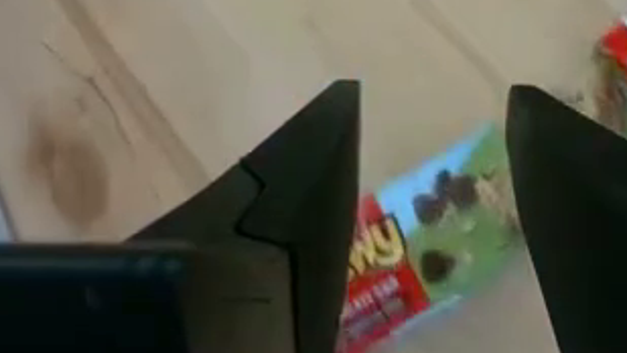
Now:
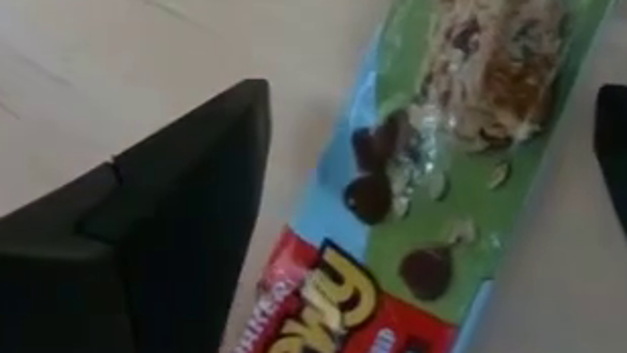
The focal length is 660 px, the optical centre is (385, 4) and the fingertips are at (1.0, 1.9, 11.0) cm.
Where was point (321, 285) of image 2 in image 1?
[375, 233]
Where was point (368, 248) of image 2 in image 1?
[412, 233]
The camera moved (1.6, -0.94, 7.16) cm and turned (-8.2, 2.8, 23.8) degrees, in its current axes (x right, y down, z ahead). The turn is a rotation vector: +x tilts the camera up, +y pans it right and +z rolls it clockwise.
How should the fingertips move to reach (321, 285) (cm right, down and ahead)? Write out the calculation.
Same point in image 1: (375, 233)
Lens distortion: small
Corrected for the turn = (375, 233) rotated by (8.2, -2.8, -23.8) degrees = (415, 126)
Disparity in y = 126 - 285 = -159 px
Pixels from centre = 126 - 4 = 122 px
Depth = (focal length · move down - pixels from centre · move ahead) / disparity = (660 · (-0.94) - 122 · 7.16) / (-159) = (-620.4 - 873.52) / (-159) = -1493.92 / (-159) = 9.4 cm
Right of the camera = (x - centre x) · depth / focal length = (321 - 385) · 9.4 / 660 = -0.9 cm
Down from the camera = (y - centre y) · depth / focal length = (285 - 4) · 9.4 / 660 = 4.0 cm
From the fingertips = (right, down, depth) - fingertips = (-0.9, 4.0, 9.4) - (1.0, 1.9, 11.0) = (-1.9, 2.1, -1.6) cm
Between the fingers? maybe
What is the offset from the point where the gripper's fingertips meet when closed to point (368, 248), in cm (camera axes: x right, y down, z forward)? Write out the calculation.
Same point in image 1: (412, 233)
Lens distortion: small
Corrected for the turn = (412, 233) rotated by (8.2, -2.8, -23.8) degrees = (448, 111)
Disparity in y = 111 - 248 = -137 px
Pixels from centre = 111 - 4 = 107 px
Depth = (focal length · move down - pixels from centre · move ahead) / disparity = (660 · (-0.94) - 107 · 7.16) / (-137) = (-620.4 - 766.12) / (-137) = -1386.52 / (-137) = 10.1 cm
Right of the camera = (x - centre x) · depth / focal length = (368 - 385) · 10.1 / 660 = -0.3 cm
Down from the camera = (y - centre y) · depth / focal length = (248 - 4) · 10.1 / 660 = 3.7 cm
From the fingertips = (right, down, depth) - fingertips = (-0.3, 3.7, 10.1) - (1.0, 1.9, 11.0) = (-1.3, 1.8, -0.9) cm
Between the fingers? maybe
